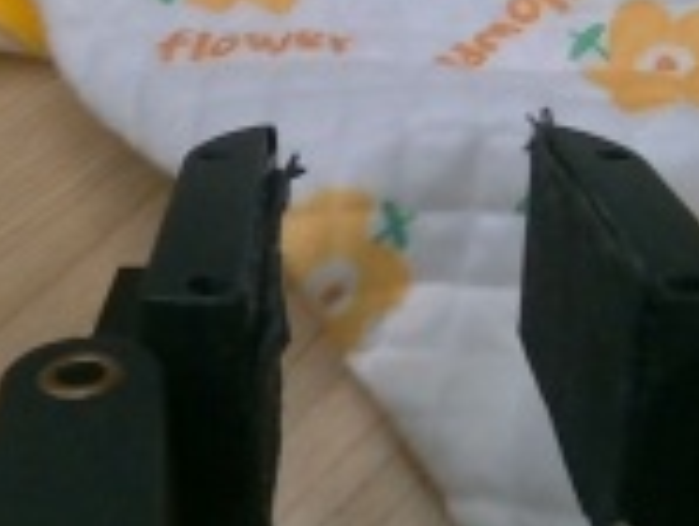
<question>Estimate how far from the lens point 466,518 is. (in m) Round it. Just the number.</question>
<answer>0.14</answer>
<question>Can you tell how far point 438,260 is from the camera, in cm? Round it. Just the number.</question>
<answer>15</answer>
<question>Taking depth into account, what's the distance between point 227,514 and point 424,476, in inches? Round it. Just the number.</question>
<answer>3</answer>
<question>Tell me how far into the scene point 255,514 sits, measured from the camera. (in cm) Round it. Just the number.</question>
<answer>8</answer>
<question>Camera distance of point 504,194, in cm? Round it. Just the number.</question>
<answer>15</answer>
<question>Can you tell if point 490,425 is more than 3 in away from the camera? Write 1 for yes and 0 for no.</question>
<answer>1</answer>
